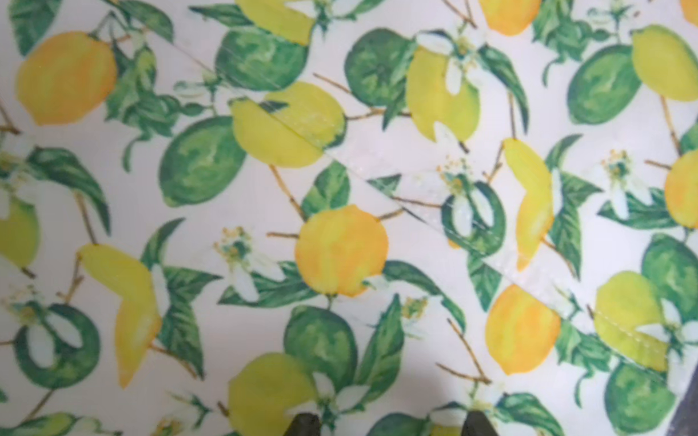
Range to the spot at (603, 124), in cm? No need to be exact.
Estimated at 11 centimeters.
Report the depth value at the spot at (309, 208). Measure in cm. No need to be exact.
Estimated at 11 centimeters.
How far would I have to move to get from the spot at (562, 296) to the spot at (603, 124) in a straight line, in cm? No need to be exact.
Looks like 5 centimeters.
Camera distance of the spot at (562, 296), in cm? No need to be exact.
That's 11 centimeters.
